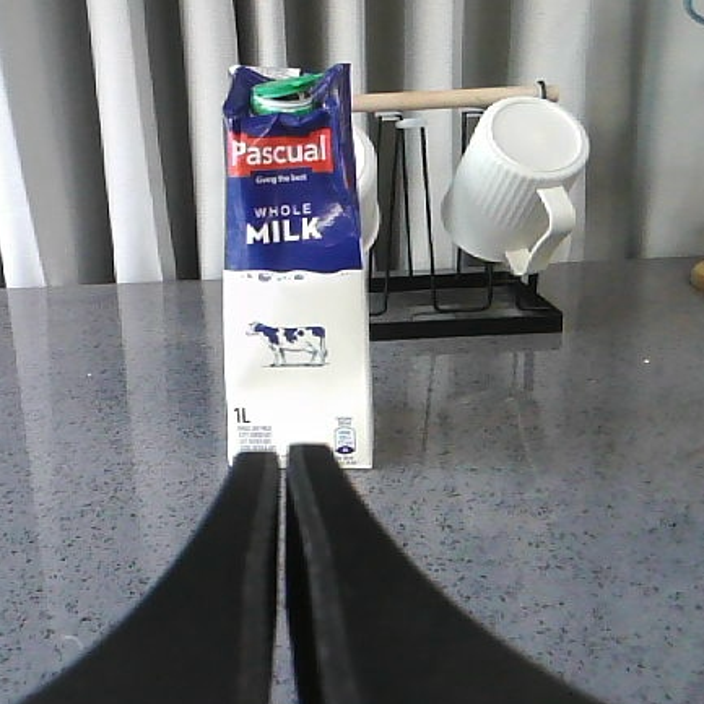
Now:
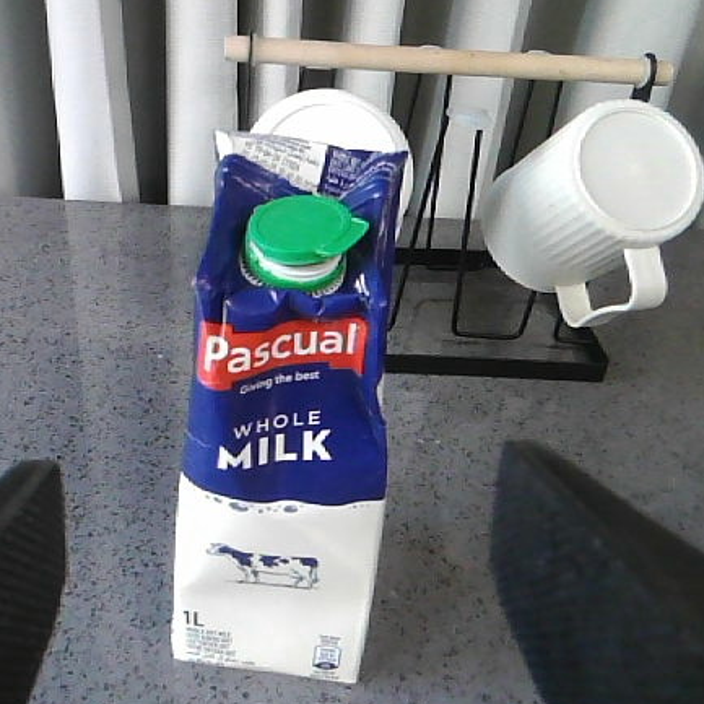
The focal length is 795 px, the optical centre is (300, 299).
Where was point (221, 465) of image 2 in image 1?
[249, 241]
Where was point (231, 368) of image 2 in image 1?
[249, 161]
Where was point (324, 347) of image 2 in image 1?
[307, 156]
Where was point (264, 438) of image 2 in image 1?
[275, 221]
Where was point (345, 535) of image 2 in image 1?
[340, 303]
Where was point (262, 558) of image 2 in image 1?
[285, 332]
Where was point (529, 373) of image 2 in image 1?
[499, 327]
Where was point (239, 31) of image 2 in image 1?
hidden
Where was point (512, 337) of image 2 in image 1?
[482, 309]
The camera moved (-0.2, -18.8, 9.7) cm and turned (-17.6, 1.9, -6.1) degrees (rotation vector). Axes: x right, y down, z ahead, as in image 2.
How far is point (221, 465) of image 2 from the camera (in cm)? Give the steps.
In image 1: (249, 241)
Lens distortion: small
With the camera's turn undone = (249, 241) rotated by (17.6, -1.9, 6.1) degrees = (238, -26)
Parallax in y = -26 - 465 = -491 px
Pixels from centre = -26 - 299 = -325 px
Depth = (focal length × move down - pixels from centre × move ahead) / parallax = (795 × (-18.8) - (-325) × 9.7) / (-491) = (-14946 - (-3152.5)) / (-491) = -11793.5 / (-491) = 24.0 cm
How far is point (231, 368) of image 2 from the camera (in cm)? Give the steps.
In image 1: (249, 161)
Lens distortion: small
With the camera's turn undone = (249, 161) rotated by (17.6, -1.9, 6.1) degrees = (246, -121)
Parallax in y = -121 - 368 = -489 px
Pixels from centre = -121 - 299 = -420 px
Depth = (focal length × move down - pixels from centre × move ahead) / parallax = (795 × (-18.8) - (-420) × 9.7) / (-489) = (-14946 - (-4074)) / (-489) = -10872 / (-489) = 22.2 cm
